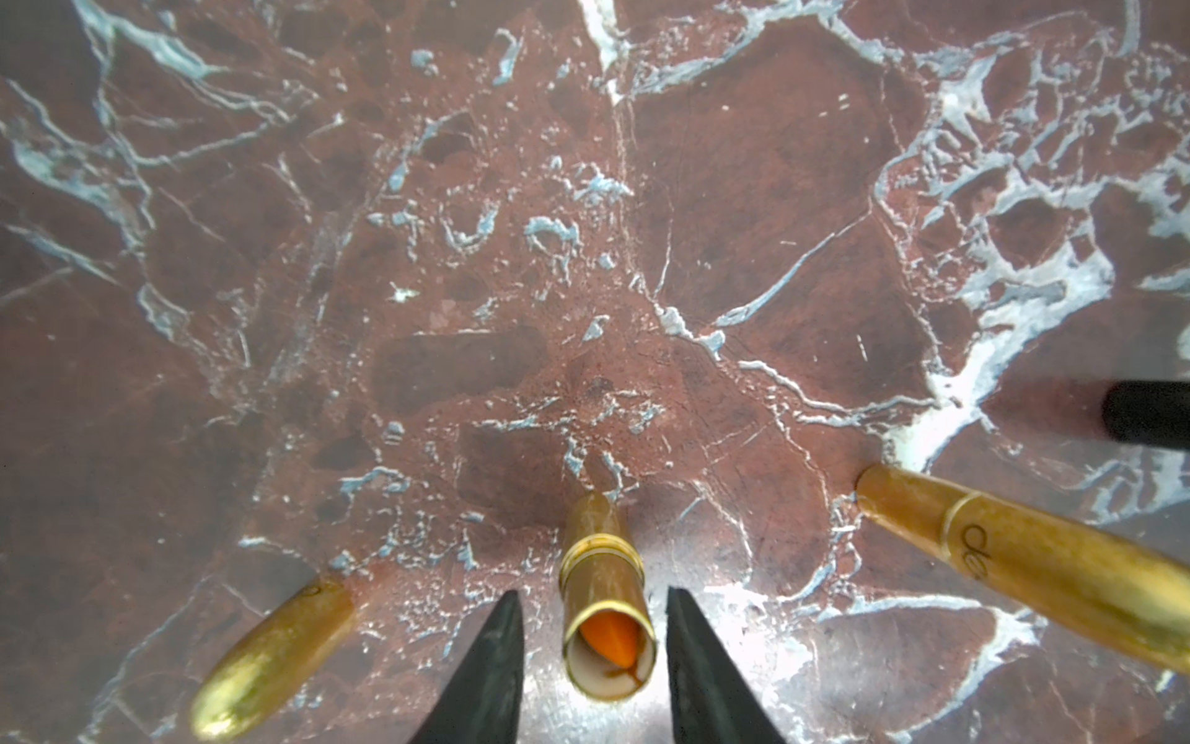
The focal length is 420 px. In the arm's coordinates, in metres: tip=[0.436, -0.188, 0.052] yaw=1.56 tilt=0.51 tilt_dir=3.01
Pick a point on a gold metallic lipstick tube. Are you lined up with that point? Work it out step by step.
Gold metallic lipstick tube: pixel (609, 642)
Spot straight below the gripper: (594, 606)
Gap right in the image: about 0.002 m
Gap up in the image: about 0.004 m
Image right, in the arm's axes = (cos(yaw), sin(yaw)) = (cos(1.56), sin(1.56)) = (0.011, 1.000)
Image up, in the arm's axes = (-sin(yaw), cos(yaw)) = (-1.000, 0.011)
Move = gap right * image right + gap up * image up = 0.002 * (0.011, 1.000) + 0.004 * (-1.000, 0.011) = (-0.004, 0.002) m
Target = tip + move = (0.436, -0.188) + (-0.004, 0.002) = (0.432, -0.186) m
Length of the move = sqrt((-0.004)^2 + 0.002^2) = 0.004 m
Lined up (within 0.02 m)? 0.004 < 0.02, so yes
